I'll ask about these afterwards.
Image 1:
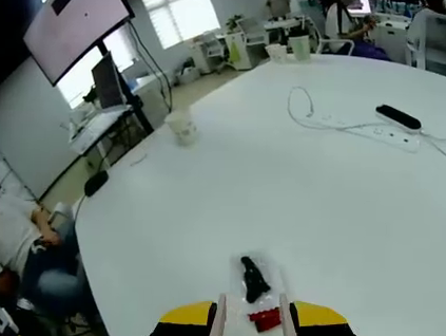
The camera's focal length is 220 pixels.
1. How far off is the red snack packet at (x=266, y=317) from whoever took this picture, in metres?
0.194 m
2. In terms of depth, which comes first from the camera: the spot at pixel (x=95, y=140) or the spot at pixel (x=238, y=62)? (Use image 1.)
the spot at pixel (x=95, y=140)
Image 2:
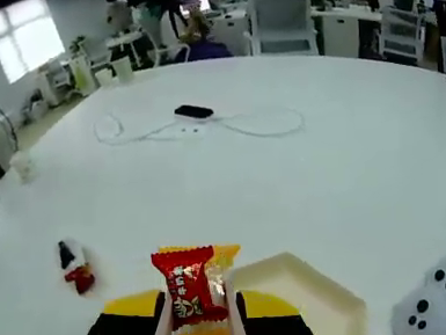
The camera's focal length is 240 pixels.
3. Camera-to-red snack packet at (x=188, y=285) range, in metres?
0.103 m
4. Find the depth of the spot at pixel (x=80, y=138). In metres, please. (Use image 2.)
0.682 m
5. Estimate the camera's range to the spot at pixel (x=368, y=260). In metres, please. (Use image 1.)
0.208 m
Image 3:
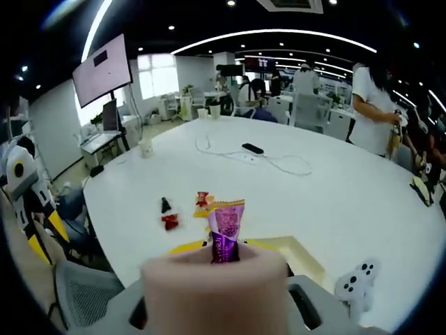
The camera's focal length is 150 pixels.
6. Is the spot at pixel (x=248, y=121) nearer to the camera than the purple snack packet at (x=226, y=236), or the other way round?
the purple snack packet at (x=226, y=236)
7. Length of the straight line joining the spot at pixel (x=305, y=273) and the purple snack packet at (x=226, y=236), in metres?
0.232 m
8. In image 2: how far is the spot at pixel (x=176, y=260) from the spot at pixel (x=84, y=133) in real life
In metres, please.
0.748 m
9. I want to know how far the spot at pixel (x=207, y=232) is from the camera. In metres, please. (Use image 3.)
0.329 m
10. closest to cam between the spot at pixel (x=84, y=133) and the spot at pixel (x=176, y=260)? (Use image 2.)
the spot at pixel (x=176, y=260)
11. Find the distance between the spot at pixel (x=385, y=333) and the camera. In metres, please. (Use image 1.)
0.136 m
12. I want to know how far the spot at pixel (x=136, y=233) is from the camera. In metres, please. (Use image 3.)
0.316 m
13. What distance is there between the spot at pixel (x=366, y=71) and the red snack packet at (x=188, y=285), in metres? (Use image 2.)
0.905 m
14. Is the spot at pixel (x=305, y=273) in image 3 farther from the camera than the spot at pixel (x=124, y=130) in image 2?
no
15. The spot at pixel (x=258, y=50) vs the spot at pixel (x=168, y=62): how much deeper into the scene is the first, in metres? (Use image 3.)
0.728 m
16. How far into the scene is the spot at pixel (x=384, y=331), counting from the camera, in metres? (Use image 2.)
0.187 m
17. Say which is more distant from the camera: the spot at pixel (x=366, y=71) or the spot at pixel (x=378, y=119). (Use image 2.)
the spot at pixel (x=366, y=71)
